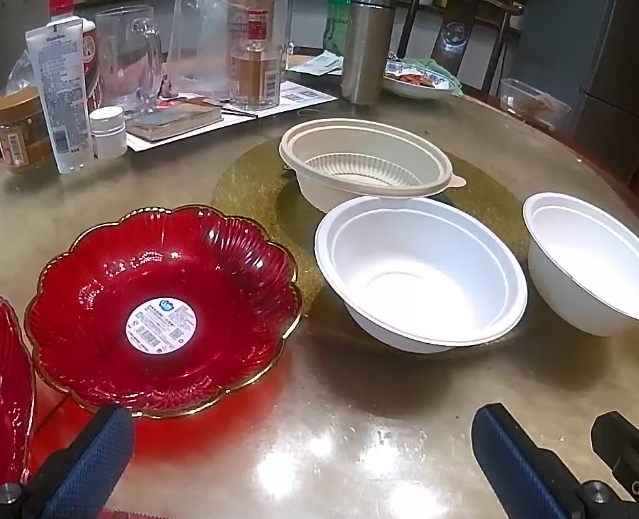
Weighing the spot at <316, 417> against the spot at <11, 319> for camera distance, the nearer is the spot at <11, 319>.
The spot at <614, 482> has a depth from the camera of 0.199 meters.
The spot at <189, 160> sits 0.434 meters from the camera.
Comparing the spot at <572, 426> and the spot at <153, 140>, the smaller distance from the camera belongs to the spot at <572, 426>.
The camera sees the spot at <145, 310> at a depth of 0.230 meters.
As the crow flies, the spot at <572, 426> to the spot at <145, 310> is 0.309 meters.
